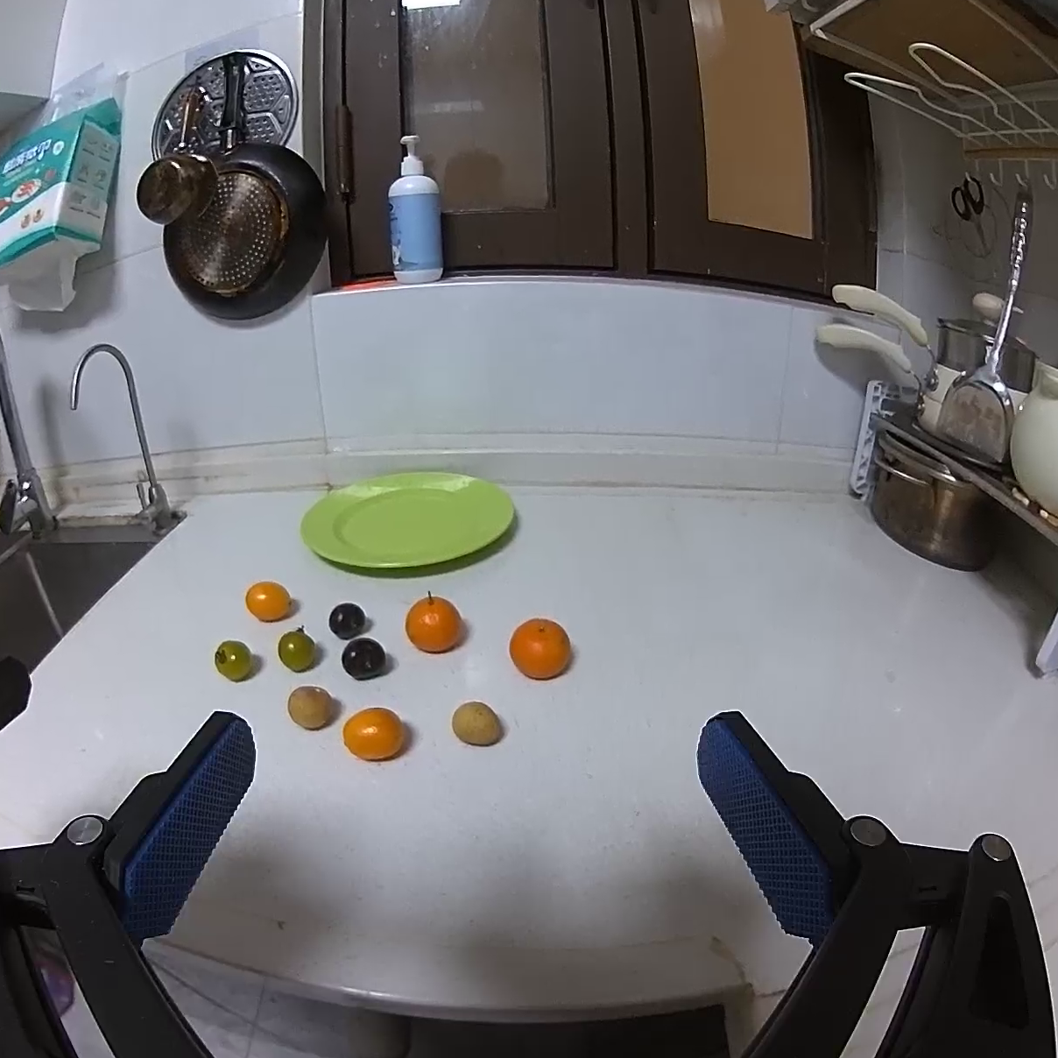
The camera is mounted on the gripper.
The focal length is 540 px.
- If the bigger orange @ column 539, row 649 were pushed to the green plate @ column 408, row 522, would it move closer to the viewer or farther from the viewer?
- Farther
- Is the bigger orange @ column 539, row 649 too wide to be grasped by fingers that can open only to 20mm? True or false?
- True
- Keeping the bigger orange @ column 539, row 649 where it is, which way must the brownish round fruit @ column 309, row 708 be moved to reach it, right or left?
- Right
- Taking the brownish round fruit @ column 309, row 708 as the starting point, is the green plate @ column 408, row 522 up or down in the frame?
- Up
